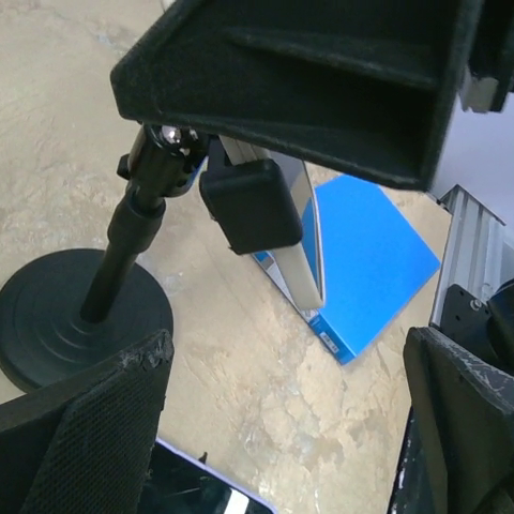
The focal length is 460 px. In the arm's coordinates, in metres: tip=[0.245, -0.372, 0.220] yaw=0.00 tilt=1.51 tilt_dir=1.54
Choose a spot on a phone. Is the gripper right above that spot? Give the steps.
Phone: at (186, 489)
Where the gripper would land: (150, 477)
Offset right in the image ≈ 0.021 m
Offset up in the image ≈ -0.007 m
Image right, in the arm's axes = (cos(yaw), sin(yaw)) = (cos(0.00), sin(0.00)) = (1.000, 0.000)
Image up, in the arm's axes = (-sin(yaw), cos(yaw)) = (0.000, 1.000)
Move = offset right × image right + offset up × image up = 0.021 × (1.000, 0.000) + (-0.007) × (0.000, 1.000) = (0.021, -0.007) m
Target = tip + move = (0.245, -0.372) + (0.021, -0.007) = (0.266, -0.379) m
Distance to move = √(0.021² + (-0.007)²) = 0.022 m
Lined up (within 0.02 m)? 0.022 ≥ 0.02, so no
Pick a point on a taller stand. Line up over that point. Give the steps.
Taller stand: at (73, 332)
Where the gripper would land: (150, 477)
Offset right in the image ≈ -0.072 m
Offset up in the image ≈ 0.075 m
Image right, in the arm's axes = (cos(yaw), sin(yaw)) = (cos(0.00), sin(0.00)) = (1.000, 0.000)
Image up, in the arm's axes = (-sin(yaw), cos(yaw)) = (0.000, 1.000)
Move = offset right × image right + offset up × image up = -0.072 × (1.000, 0.000) + 0.075 × (0.000, 1.000) = (-0.072, 0.075) m
Target = tip + move = (0.245, -0.372) + (-0.072, 0.075) = (0.173, -0.297) m
Distance to move = √((-0.072)² + 0.075²) = 0.104 m
Lined up before moving (within 0.02 m)? 0.104 ≥ 0.02, so no
